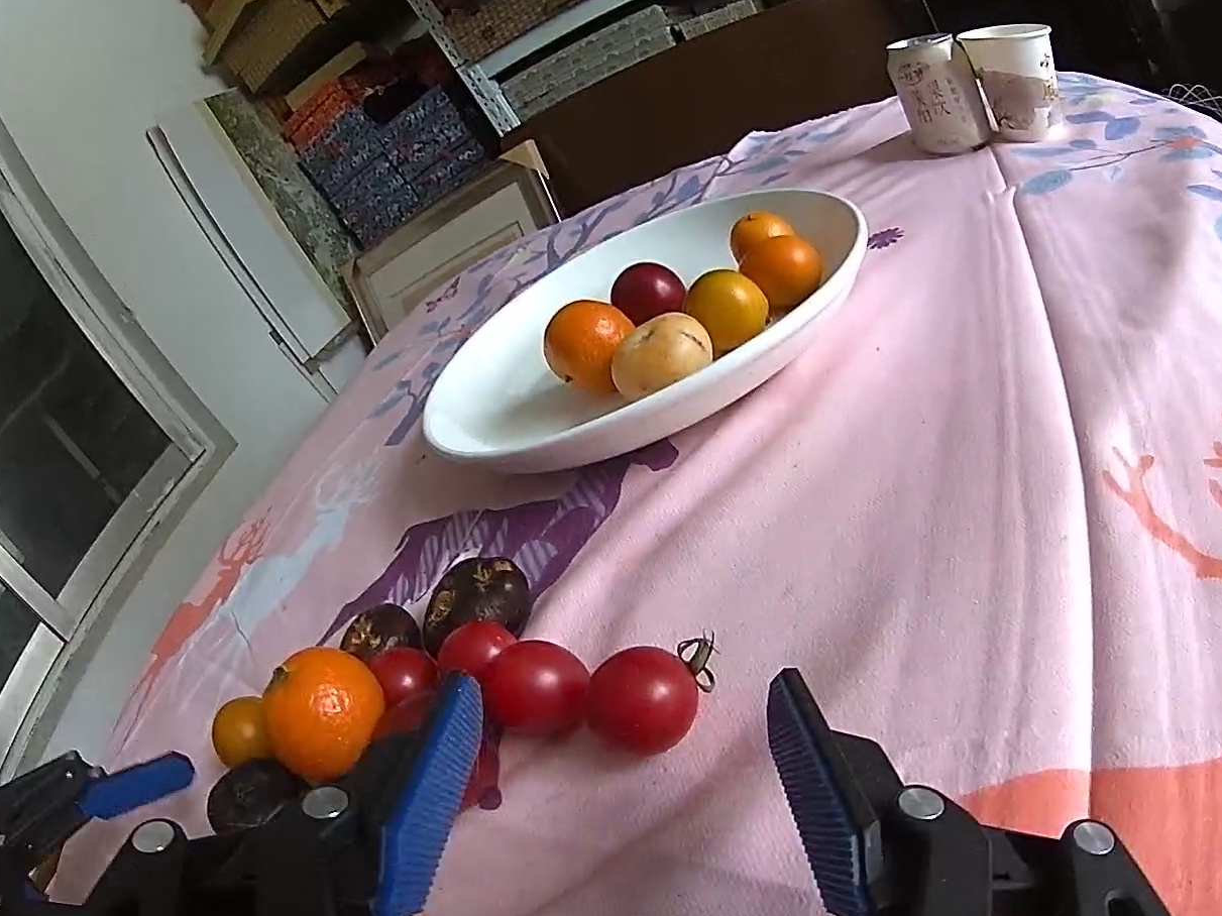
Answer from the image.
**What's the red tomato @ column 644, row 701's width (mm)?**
~29 mm.

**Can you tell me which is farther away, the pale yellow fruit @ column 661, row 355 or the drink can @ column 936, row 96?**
The drink can.

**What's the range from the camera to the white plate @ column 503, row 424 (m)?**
~0.331 m.

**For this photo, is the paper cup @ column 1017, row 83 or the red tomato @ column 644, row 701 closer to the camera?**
The red tomato.

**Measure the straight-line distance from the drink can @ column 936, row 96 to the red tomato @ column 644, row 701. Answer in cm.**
~44.7 cm.

